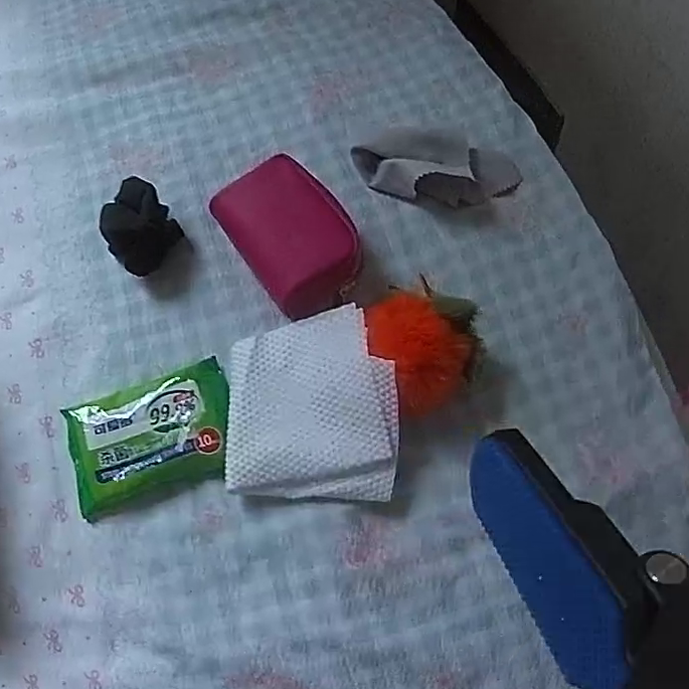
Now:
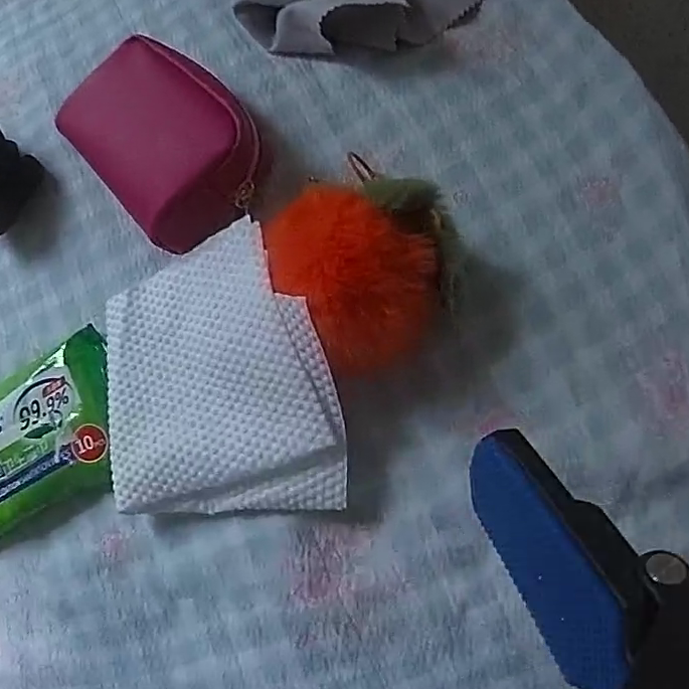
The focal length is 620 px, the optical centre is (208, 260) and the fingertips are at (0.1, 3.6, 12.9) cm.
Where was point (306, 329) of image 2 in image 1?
[389, 381]
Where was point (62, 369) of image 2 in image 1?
[191, 385]
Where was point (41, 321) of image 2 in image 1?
[167, 347]
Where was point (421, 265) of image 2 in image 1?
[462, 353]
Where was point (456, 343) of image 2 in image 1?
[467, 405]
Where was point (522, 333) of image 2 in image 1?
[510, 406]
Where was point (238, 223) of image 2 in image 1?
[347, 307]
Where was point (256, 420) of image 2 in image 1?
[341, 436]
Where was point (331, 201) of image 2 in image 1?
[413, 304]
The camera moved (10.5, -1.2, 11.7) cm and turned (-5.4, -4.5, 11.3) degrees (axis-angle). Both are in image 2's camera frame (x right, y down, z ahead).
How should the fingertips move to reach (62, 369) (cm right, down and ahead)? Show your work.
Match in image 1: (191, 385)
Lens distortion: small
With the camera's turn undone = (191, 385) rotated by (5.4, 4.5, -11.3) degrees = (258, 322)
Parallax in x = 258 - 62 = 196 px
Pixels from centre = 258 - 208 = 50 px
Depth = (focal length · move right - pixels from centre · move ahead) / parallax = (620 · 10.5 - 50 · 11.7) / 196 = (6510 - 585) / 196 = 5925 / 196 = 30.2 cm
Right of the camera ≈ -7.3 cm
Down from the camera ≈ 5.5 cm
Offset = (right, down, depth) - fingertips = (-7.3, 5.5, 30.2) - (0.1, 3.6, 12.9) = (-7.4, 1.9, 17.3) cm
Would closing now pinch that exact spot? no
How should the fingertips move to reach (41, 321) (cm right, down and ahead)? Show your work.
Match in image 1: (167, 347)
Lens distortion: small
With the camera's turn undone = (167, 347) rotated by (5.4, 4.5, -11.3) degrees = (228, 290)
Parallax in x = 228 - 41 = 187 px
Pixels from centre = 228 - 208 = 20 px
Depth = (focal length · move right - pixels from centre · move ahead) / parallax = (620 · 10.5 - 20 · 11.7) / 187 = (6510 - 234) / 187 = 6276 / 187 = 33.6 cm
Right of the camera ≈ -9.3 cm
Down from the camera ≈ 3.4 cm
Offset = (right, down, depth) - fingertips = (-9.3, 3.4, 33.6) - (0.1, 3.6, 12.9) = (-9.4, -0.2, 20.7) cm
Would closing now pinch that exact spot? no
